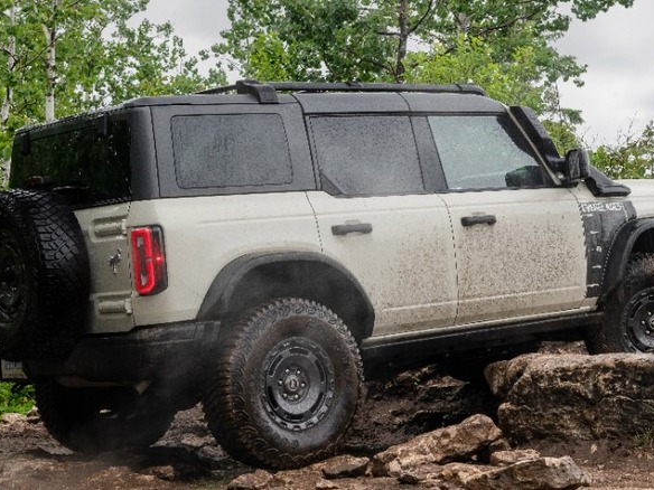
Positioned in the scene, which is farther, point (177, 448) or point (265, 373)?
point (177, 448)

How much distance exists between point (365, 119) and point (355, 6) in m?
15.1

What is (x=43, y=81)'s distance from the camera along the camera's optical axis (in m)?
21.0

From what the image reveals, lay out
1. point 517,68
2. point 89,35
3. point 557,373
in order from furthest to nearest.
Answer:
point 89,35 > point 517,68 > point 557,373

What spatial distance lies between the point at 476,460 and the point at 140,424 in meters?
2.14

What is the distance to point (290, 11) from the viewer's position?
860 inches

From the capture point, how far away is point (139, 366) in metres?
5.91

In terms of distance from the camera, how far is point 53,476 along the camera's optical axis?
21.7 feet

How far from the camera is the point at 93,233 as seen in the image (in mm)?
6028

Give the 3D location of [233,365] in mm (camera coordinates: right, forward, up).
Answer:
(-480, 6024, -618)

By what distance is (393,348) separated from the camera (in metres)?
6.81

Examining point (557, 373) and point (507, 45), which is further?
point (507, 45)

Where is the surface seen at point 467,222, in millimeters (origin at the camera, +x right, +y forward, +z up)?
(839, 6975, 137)

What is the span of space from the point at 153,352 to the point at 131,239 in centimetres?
58

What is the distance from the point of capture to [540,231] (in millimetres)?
7371

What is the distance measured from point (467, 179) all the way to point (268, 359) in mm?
1881

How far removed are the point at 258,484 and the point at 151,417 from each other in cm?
159

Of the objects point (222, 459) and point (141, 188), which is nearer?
point (141, 188)

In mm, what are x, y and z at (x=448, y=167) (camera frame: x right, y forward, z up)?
(745, 7165, 477)

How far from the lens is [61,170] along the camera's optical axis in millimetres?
6640

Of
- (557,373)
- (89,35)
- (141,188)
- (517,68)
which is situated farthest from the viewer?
(89,35)

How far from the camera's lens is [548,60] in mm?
30957

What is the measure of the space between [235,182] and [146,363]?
1068 mm
